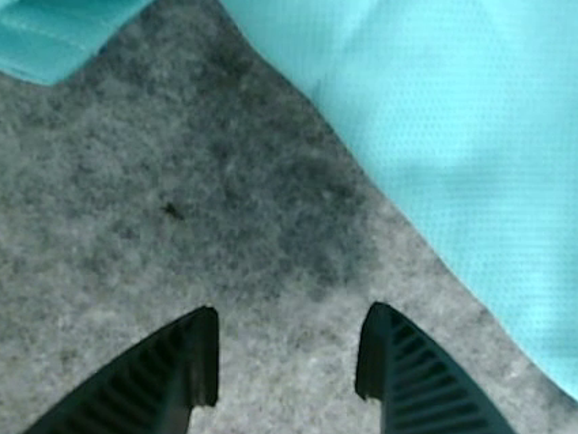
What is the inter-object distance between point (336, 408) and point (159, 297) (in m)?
0.048

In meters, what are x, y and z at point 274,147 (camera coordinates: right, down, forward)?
(-0.003, -0.016, 0.140)

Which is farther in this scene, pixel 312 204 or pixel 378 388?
pixel 312 204

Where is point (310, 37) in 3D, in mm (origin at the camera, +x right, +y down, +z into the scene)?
(5, -39, 133)

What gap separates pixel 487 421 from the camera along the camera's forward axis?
3.90 inches

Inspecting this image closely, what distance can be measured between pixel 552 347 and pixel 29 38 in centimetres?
13.1

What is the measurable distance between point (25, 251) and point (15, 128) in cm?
2.7

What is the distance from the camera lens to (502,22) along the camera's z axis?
137 mm

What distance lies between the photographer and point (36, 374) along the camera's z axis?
13.7 centimetres

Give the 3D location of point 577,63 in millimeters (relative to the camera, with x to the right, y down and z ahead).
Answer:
(64, -34, 139)

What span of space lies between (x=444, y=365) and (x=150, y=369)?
0.052 m

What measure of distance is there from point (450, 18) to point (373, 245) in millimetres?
53

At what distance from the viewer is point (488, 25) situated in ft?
0.448

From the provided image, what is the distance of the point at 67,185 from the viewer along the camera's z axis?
136mm

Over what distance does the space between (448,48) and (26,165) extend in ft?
0.315

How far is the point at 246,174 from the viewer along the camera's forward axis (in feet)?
0.460

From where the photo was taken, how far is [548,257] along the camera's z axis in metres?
0.138

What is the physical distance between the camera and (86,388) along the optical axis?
97 mm

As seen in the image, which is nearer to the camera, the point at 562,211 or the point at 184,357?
the point at 184,357

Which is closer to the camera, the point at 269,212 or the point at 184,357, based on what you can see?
the point at 184,357

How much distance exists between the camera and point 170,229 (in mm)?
139
